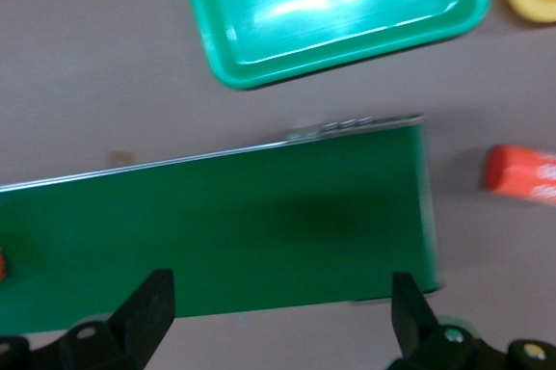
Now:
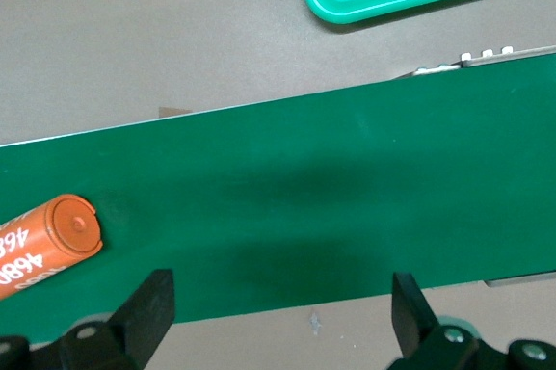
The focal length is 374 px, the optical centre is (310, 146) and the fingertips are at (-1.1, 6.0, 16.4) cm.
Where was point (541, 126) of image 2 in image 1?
[392, 185]
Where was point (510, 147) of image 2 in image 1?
[366, 201]
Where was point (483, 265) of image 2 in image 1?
[349, 289]
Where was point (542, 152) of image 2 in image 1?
[394, 205]
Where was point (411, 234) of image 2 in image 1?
[293, 265]
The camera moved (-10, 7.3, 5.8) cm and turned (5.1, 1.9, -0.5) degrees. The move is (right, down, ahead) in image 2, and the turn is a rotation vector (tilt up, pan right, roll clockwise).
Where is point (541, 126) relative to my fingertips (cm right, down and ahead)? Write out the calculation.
Match in image 1: (392, 185)
Lens distortion: small
Without the rotation = (392, 185) rotated by (-5.1, -1.9, 0.5) degrees = (380, 219)
Disparity in x = 380 - 541 = -161 px
Pixels from centre = 380 - 310 = 70 px
Depth = (focal length * move right - pixels from centre * move ahead) / disparity = (374 * (-10) - 70 * 5.8) / (-161) = (-3740 - 406) / (-161) = -4146 / (-161) = 25.8 cm
Right of the camera ~ 16.1 cm
Down from the camera ~ -1.4 cm
Offset = (right, down, depth) - fingertips = (16.1, -1.4, 25.8) - (-1.1, 6.0, 16.4) = (17.2, -7.4, 9.4) cm
Between the fingers? no
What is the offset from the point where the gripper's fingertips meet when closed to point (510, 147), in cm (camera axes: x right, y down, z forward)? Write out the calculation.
Match in image 1: (366, 201)
Lens distortion: small
Without the rotation = (366, 201) rotated by (-5.1, -1.9, 0.5) degrees = (354, 236)
Disparity in x = 354 - 510 = -156 px
Pixels from centre = 354 - 310 = 44 px
Depth = (focal length * move right - pixels from centre * move ahead) / disparity = (374 * (-10) - 44 * 5.8) / (-156) = (-3740 - 255.2) / (-156) = -3995.2 / (-156) = 25.6 cm
Right of the camera = (x - centre x) * depth / focal length = (510 - 310) * 25.6 / 374 = 13.7 cm
Down from the camera = (y - centre y) * depth / focal length = (147 - 146) * 25.6 / 374 = 0.1 cm
Offset = (right, down, depth) - fingertips = (13.7, 0.1, 25.6) - (-1.1, 6.0, 16.4) = (14.8, -5.9, 9.2) cm
Between the fingers? no
